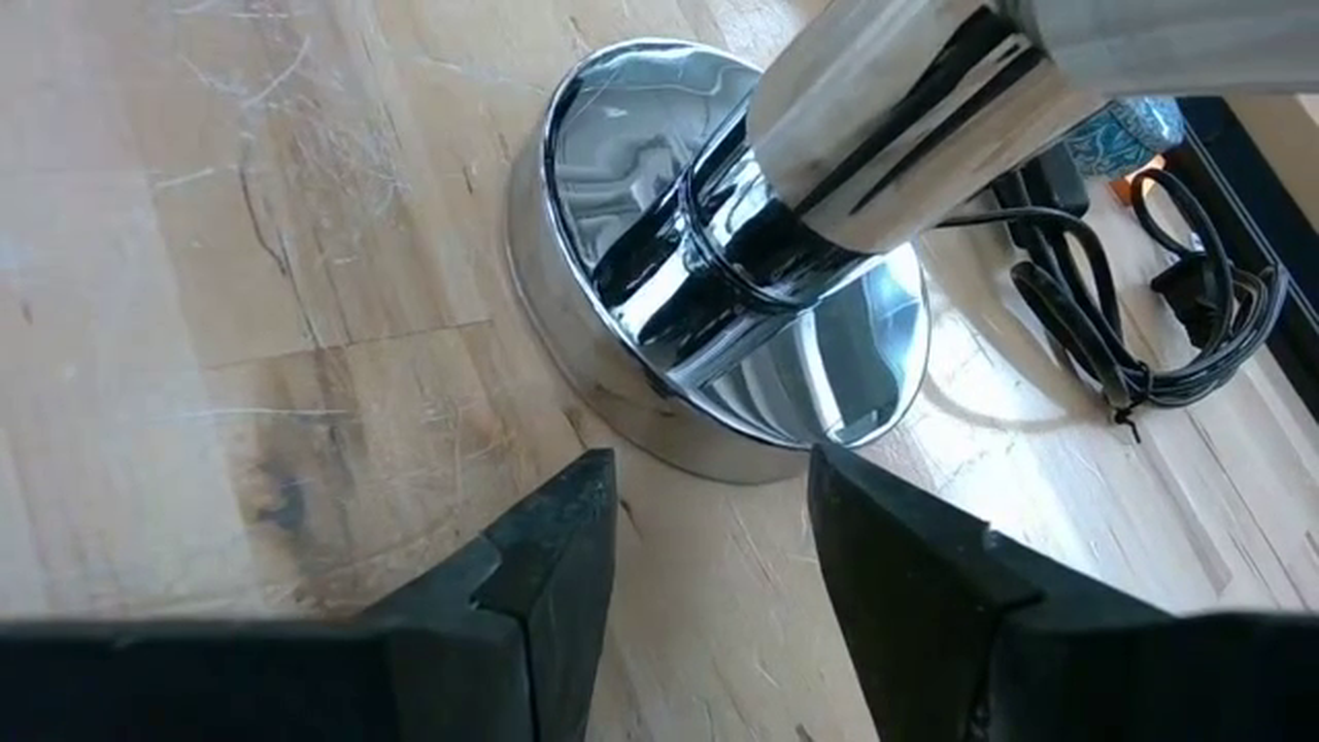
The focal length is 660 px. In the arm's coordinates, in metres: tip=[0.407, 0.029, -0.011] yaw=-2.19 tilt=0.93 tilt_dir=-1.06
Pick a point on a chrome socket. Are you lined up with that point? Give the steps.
Chrome socket: pixel (709, 310)
Spot straight below the gripper: (686, 505)
Error right in the picture ≈ -0.009 m, ignoring height (the point only appears right of the landing spot because of the viewpoint)
Error up in the picture ≈ 0.027 m
Picture right, in the arm's axes = (cos(yaw), sin(yaw)) = (cos(-2.19), sin(-2.19)) = (-0.580, -0.814)
Picture up, in the arm's axes = (-sin(yaw), cos(yaw)) = (0.814, -0.580)
Move = error right * picture right + error up * picture up = -0.009 * (-0.580, -0.814) + 0.027 * (0.814, -0.580) = (0.027, -0.008) m
New position = tip + move = (0.407, 0.029) + (0.027, -0.008) = (0.434, 0.021) m
Distance to move = sqrt(0.027^2 + (-0.008)^2) = 0.028 m
Lined up (within 0.02 m)? 0.028 >= 0.02, so no
